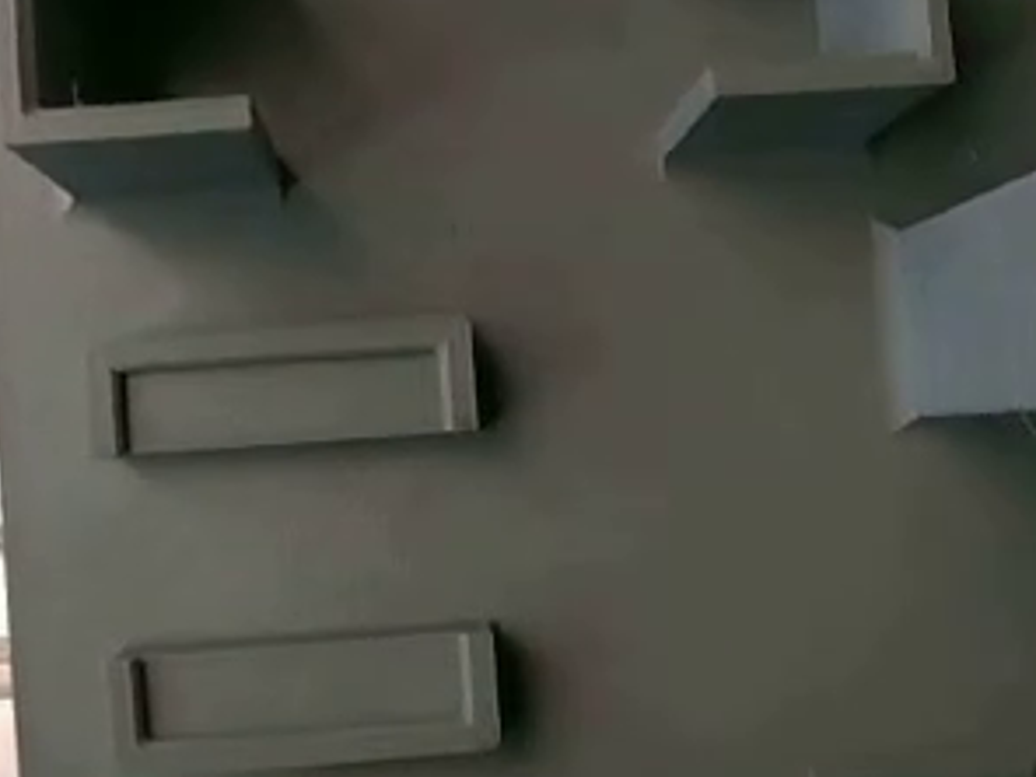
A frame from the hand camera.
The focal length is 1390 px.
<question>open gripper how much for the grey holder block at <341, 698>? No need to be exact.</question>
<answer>Around 19mm.</answer>
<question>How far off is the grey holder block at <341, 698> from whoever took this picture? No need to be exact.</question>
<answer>Around 207mm.</answer>
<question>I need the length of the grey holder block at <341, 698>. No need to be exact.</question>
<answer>Around 56mm.</answer>
